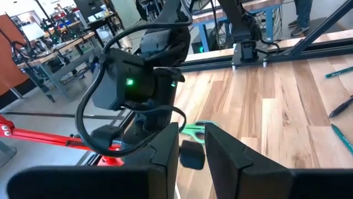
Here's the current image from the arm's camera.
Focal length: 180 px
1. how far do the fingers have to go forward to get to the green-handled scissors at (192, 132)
12.8 inches
